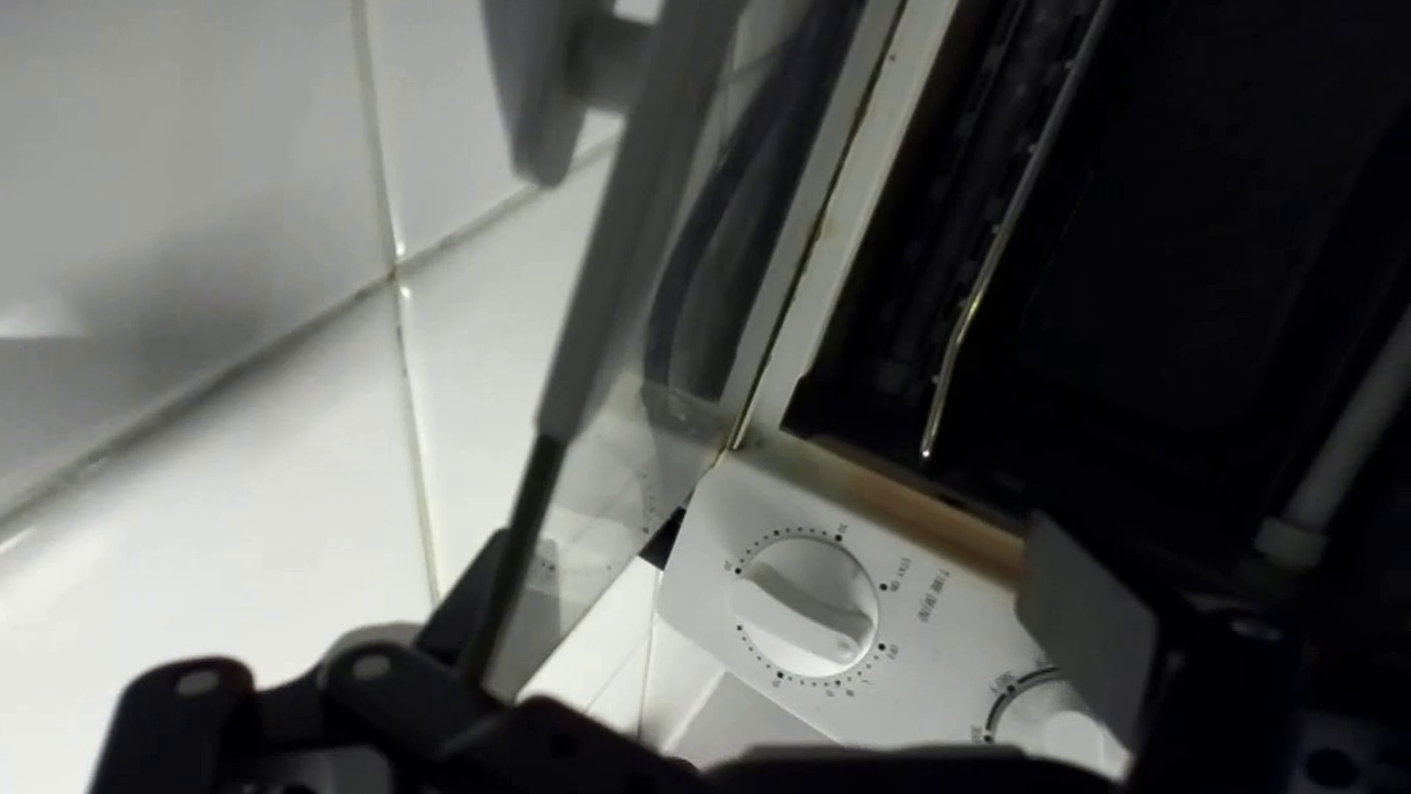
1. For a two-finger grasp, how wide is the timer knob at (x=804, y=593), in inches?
1.6 inches.
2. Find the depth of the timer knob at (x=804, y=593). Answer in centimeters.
27.4 centimeters.
